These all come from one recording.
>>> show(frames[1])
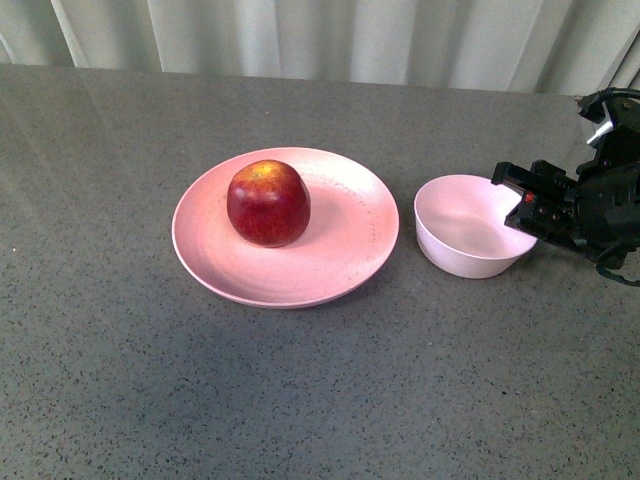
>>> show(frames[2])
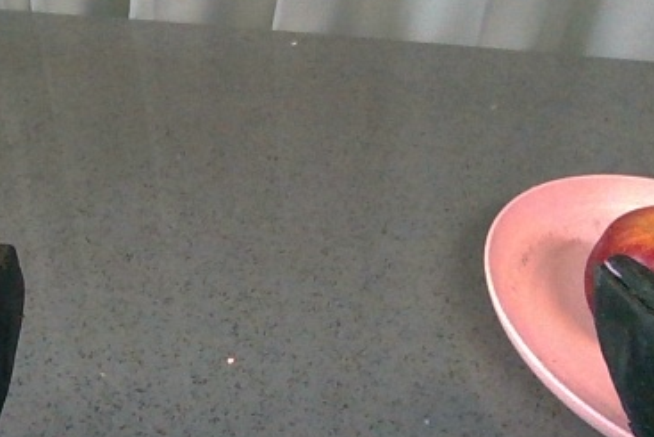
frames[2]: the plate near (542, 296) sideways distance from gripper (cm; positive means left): -17.4
